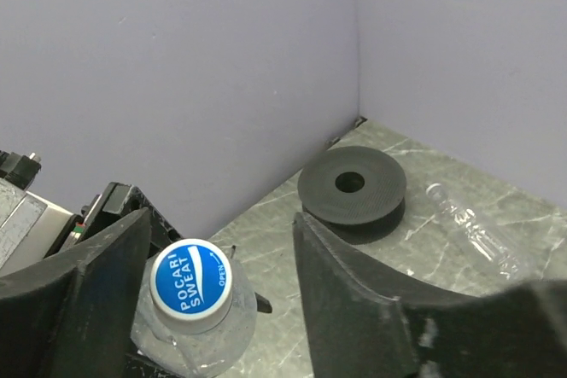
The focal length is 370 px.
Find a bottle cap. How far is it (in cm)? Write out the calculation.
Position in the image: (190, 277)
Opposite edges: (191, 239), (191, 334)
Size in the image = 334 - 239 = 95 px
Physical size ~ 3.2 cm
Distance = focal length * physical size / size in the image = 370 * 3.2 / 95 = 12.5 cm
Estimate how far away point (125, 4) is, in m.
0.523
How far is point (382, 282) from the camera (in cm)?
7.7
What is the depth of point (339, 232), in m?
0.708
